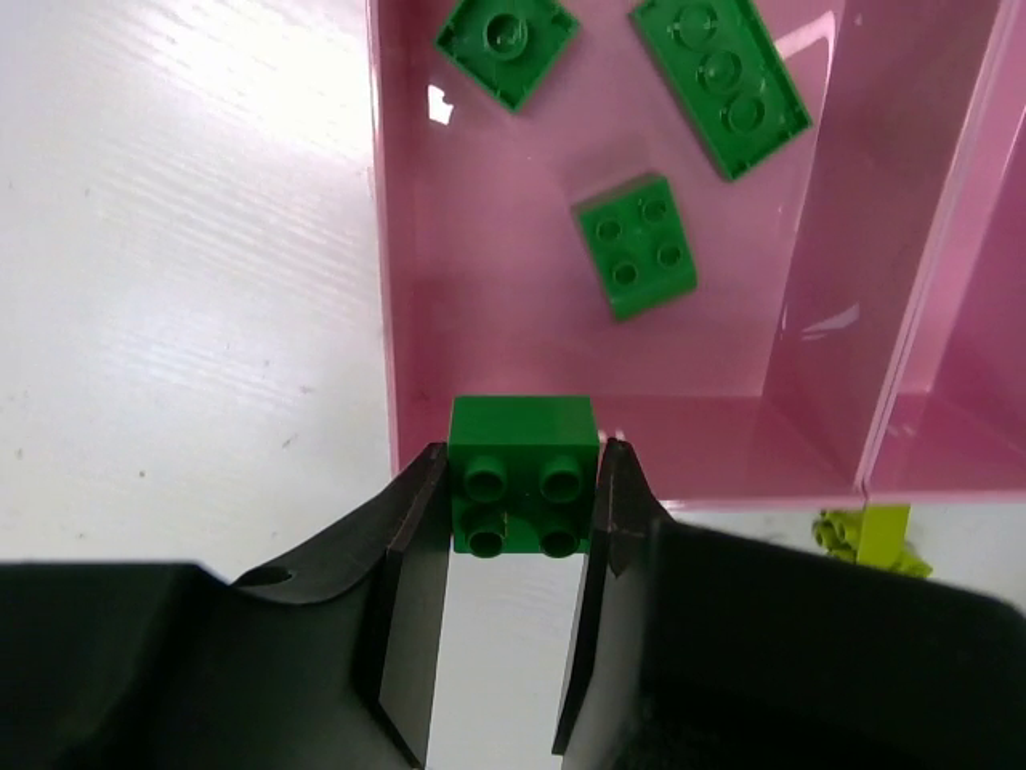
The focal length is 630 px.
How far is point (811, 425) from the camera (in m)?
0.223
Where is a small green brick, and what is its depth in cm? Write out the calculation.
Pixel: (632, 231)
Endpoints: (617, 188), (661, 303)
Size in pixels = sqrt((661 - 617)^2 + (303 - 188)^2) = 123 px
True size: about 4.3 cm
Distance = focal length * true size / size in pixels = 630 * 4.3 / 123 = 22.0 cm
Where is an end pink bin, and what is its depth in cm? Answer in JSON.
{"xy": [839, 364], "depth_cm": 20.8}
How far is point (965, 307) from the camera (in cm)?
24.6
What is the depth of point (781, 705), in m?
0.031
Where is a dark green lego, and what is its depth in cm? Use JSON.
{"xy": [521, 449], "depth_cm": 13.2}
